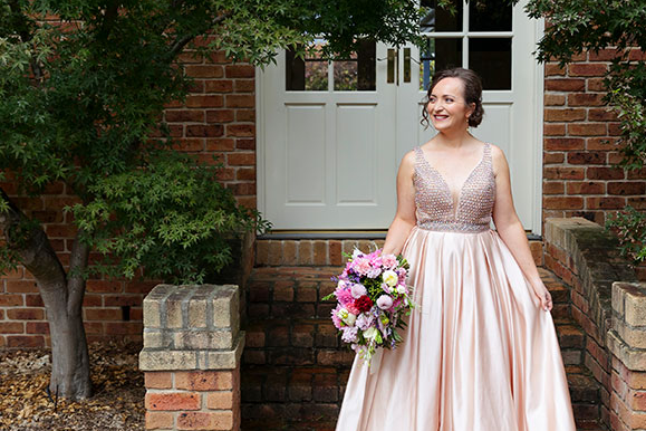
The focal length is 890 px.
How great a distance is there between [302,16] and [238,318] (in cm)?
152

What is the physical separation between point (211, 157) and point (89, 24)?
1700 mm

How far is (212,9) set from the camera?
15.6 ft

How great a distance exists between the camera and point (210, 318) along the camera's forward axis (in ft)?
13.4

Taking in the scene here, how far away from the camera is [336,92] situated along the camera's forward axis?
6.18 m

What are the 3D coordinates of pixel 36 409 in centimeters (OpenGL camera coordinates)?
(-166, -111, -517)

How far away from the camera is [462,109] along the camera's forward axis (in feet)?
13.0

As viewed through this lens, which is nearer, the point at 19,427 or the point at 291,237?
the point at 19,427

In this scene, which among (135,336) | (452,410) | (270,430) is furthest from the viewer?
(135,336)

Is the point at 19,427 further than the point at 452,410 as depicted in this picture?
Yes

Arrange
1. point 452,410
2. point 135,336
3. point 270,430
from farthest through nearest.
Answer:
point 135,336, point 270,430, point 452,410

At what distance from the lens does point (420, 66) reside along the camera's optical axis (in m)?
6.16

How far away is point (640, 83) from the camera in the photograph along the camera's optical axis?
4709 millimetres

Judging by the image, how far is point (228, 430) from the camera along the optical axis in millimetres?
4153

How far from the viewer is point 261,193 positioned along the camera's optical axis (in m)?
6.21

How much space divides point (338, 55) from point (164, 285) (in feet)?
4.94

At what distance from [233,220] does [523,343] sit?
156cm

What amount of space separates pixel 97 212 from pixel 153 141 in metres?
1.21

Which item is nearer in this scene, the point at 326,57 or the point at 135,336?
the point at 326,57

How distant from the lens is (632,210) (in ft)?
15.1

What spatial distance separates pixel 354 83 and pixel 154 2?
73.8 inches

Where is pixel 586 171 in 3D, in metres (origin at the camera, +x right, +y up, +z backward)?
(1.79, 0.30, -6.14)

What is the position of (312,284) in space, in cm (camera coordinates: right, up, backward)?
(-6, -41, -548)
